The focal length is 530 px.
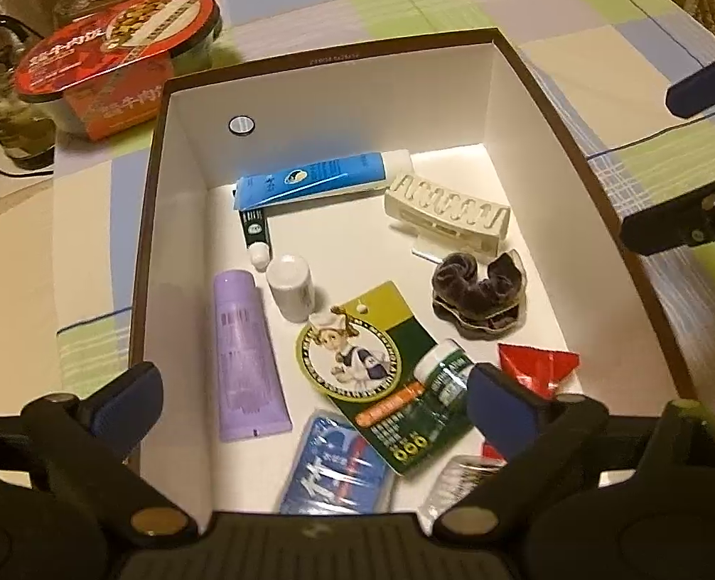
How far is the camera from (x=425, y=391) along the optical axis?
307mm

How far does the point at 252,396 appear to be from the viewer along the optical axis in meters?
0.319

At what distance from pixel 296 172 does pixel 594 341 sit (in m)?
0.254

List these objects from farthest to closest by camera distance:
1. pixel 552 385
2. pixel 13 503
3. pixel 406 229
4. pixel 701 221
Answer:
pixel 406 229, pixel 552 385, pixel 701 221, pixel 13 503

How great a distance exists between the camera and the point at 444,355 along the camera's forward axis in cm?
29.7

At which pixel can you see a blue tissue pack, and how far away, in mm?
[337, 473], 273 mm

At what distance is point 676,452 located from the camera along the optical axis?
0.076m

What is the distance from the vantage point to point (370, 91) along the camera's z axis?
0.369m

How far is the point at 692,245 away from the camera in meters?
0.158

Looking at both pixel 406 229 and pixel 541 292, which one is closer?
pixel 541 292

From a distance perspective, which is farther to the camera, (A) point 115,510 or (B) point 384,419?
(B) point 384,419

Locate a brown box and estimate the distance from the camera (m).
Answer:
[326,61], 0.342 m

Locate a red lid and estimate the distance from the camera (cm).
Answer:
[120, 47], 39.9 cm

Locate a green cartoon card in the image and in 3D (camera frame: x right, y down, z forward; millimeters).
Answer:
(369,356), at (7, 40, 319)

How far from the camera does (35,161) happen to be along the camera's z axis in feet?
3.015

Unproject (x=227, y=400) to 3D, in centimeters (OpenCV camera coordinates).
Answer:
(-8.0, 6.9, 31.9)

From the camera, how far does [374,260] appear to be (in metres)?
0.381

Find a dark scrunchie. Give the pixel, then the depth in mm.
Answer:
[479, 288], 325 mm

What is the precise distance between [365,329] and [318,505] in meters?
0.115

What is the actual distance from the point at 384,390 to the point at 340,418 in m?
0.031

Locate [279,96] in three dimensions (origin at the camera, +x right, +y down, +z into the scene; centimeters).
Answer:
(-5.5, -13.8, 36.1)

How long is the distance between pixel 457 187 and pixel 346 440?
0.732 ft

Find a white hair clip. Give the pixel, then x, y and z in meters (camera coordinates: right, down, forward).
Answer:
(447, 213), at (0.060, -0.050, 0.347)
